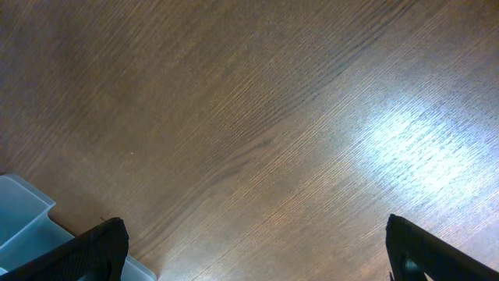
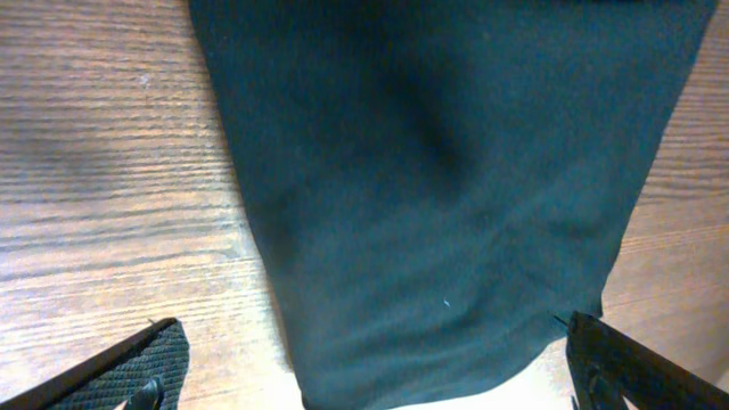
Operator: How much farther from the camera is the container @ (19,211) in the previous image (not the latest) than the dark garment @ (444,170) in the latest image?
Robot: 15.9 cm
